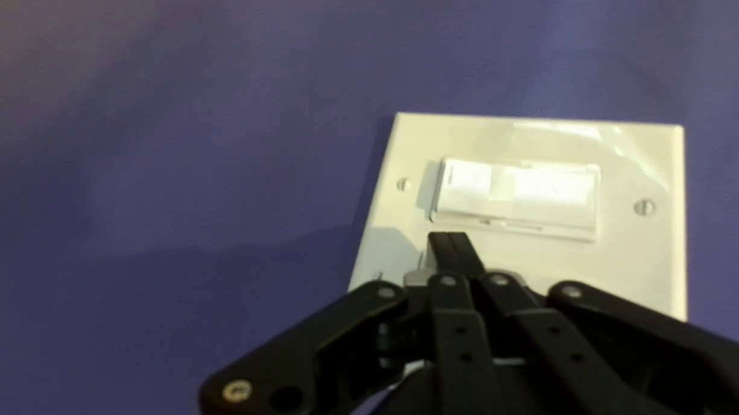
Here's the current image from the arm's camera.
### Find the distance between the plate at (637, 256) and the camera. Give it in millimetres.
168 mm

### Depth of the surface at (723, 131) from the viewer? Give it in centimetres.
19.2 cm

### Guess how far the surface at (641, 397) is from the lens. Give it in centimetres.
7.5 cm

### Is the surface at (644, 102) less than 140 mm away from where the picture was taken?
no

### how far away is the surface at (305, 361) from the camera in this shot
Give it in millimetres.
92 mm

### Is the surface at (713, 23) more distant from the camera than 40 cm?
no

